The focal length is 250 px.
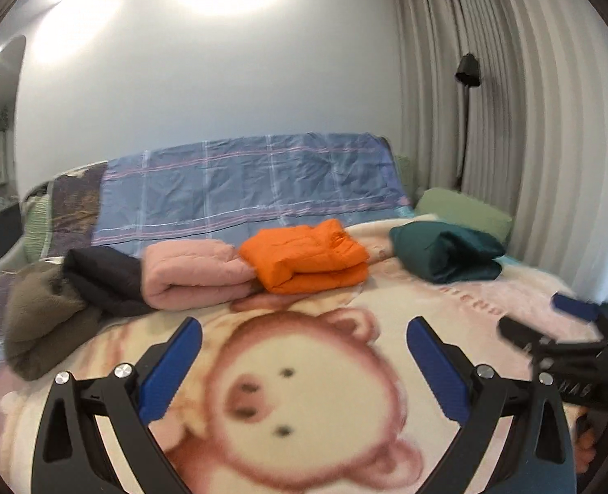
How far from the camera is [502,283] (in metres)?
0.46

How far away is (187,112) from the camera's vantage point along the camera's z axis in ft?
3.53

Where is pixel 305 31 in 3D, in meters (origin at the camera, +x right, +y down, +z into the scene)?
(0.004, -1.298, 1.107)

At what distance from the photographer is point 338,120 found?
4.451 ft

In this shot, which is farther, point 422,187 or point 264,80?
point 422,187

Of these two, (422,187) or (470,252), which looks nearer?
(470,252)

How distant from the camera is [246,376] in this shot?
306 millimetres

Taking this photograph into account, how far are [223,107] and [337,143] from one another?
0.64m

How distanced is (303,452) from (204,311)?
1.031ft

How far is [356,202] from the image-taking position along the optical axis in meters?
1.18

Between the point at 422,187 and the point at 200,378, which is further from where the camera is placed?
the point at 422,187

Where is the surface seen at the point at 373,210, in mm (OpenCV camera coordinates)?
(332, -176, 1171)

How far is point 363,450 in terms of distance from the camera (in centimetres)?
20.3

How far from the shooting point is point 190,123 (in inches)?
43.31

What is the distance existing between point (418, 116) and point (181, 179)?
1457mm

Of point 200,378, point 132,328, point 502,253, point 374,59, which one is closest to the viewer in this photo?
point 200,378

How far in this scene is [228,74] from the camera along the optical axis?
1.08 metres

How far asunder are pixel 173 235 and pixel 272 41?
3.923 feet

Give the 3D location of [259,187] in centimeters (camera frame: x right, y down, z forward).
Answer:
(-19.9, -26.6, 110.1)

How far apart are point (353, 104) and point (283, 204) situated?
834 mm

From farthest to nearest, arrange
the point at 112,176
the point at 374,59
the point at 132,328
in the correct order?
the point at 374,59 → the point at 112,176 → the point at 132,328

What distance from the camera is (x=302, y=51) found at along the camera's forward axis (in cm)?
115.2

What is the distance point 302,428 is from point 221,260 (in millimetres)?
353
